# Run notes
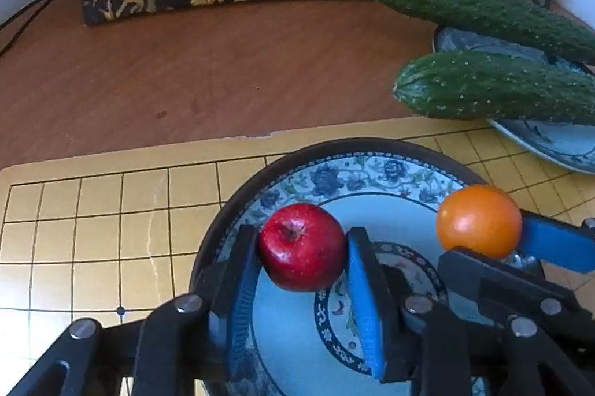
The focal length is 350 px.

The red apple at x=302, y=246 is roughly 29 mm across.
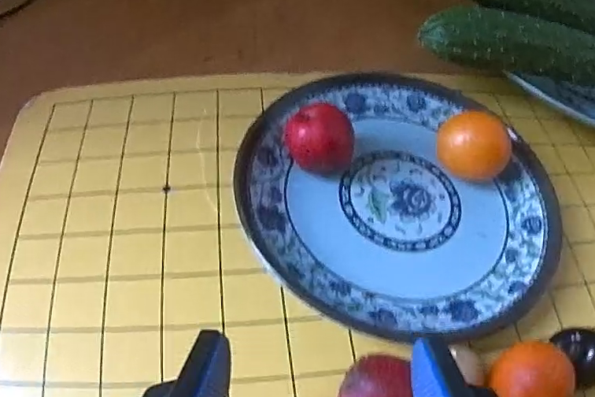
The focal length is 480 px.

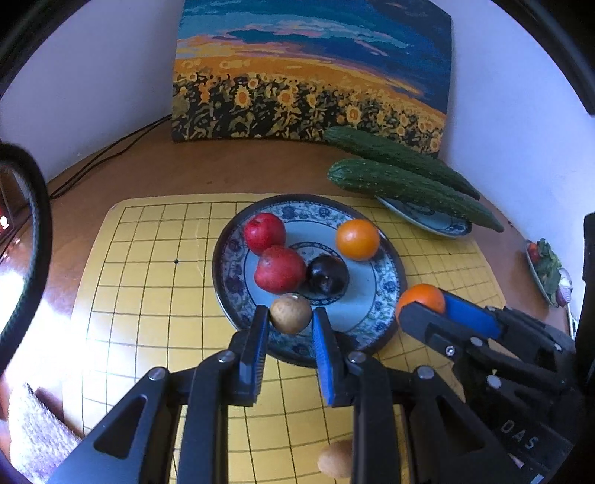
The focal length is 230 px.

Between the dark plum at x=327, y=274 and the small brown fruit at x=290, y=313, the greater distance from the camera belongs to the dark plum.
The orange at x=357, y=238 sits 162 mm from the camera.
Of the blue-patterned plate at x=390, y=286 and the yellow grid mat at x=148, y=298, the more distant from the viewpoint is the blue-patterned plate.
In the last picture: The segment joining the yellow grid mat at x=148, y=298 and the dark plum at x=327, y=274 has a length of 127 mm.
